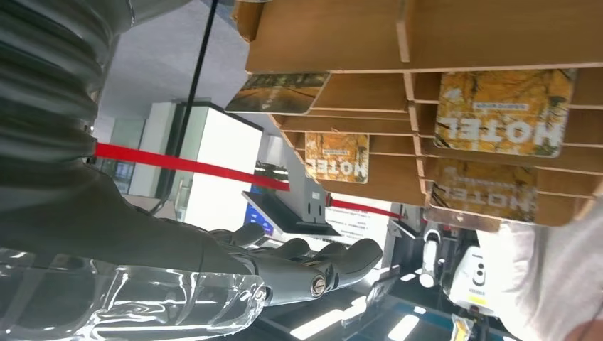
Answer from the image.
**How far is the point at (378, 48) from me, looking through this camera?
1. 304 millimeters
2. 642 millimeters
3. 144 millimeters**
3

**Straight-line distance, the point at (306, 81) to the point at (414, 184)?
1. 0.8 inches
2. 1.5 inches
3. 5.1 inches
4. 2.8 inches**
3

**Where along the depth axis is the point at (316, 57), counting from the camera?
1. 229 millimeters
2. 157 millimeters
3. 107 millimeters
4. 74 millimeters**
2

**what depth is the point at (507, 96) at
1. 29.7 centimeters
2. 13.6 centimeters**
2

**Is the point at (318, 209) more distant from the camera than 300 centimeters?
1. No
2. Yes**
1

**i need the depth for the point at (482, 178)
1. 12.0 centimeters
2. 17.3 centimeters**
2

